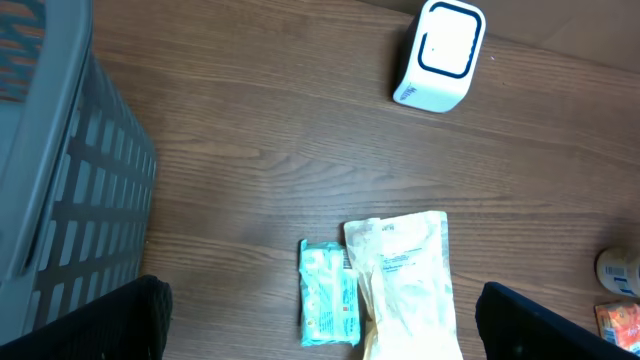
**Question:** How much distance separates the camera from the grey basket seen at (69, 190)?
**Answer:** Roughly 17.8 centimetres from the viewpoint.

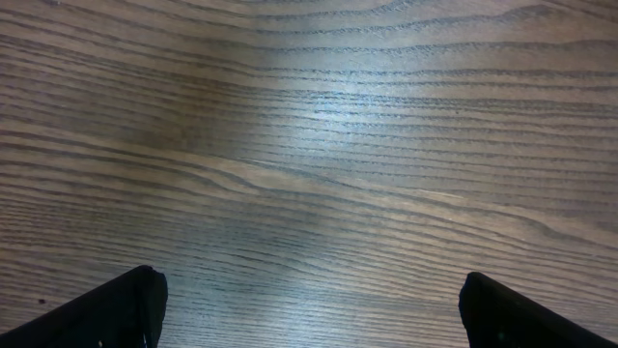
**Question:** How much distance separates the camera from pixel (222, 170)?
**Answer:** Roughly 17.6 centimetres from the viewpoint.

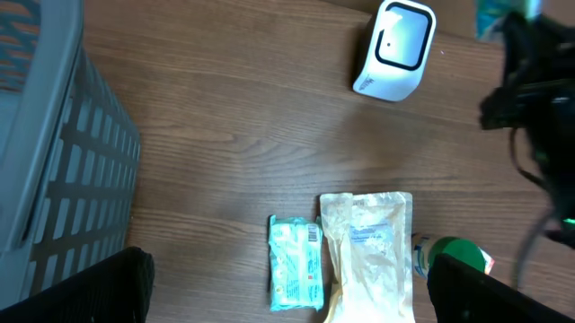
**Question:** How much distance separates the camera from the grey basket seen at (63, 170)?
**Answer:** Roughly 18.0 centimetres from the viewpoint.

